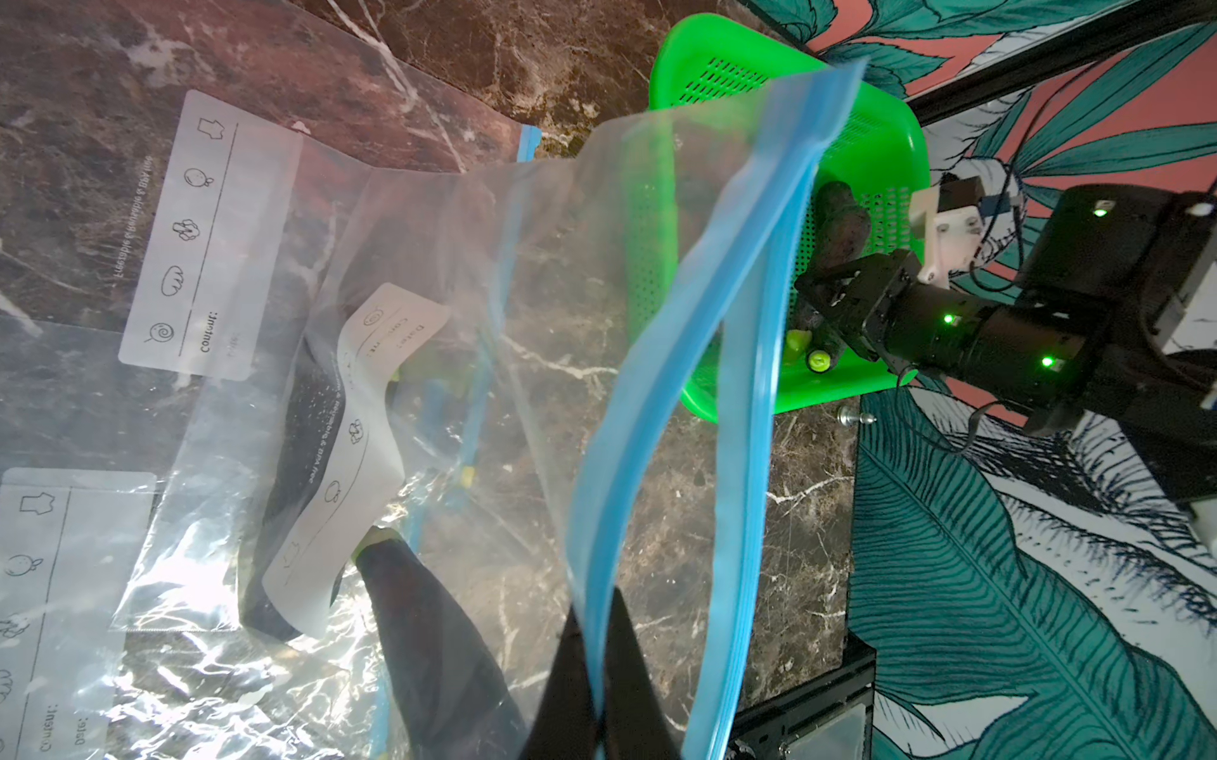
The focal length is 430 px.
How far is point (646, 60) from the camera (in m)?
0.381
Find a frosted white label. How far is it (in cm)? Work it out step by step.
Position in the image: (234, 159)
Endpoints: (182, 371), (244, 112)
Apparent size = √((244 - 182)² + (371 - 112)²) = 266 px
Physical size ≈ 13.8 cm
Distance from the camera = focal length · physical size / apparent size = 430 · 13.8 / 266 = 22.3 cm
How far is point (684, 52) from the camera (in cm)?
28.0
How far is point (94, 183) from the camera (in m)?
0.209
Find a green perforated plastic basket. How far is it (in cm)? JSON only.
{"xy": [716, 59], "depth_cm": 30.8}
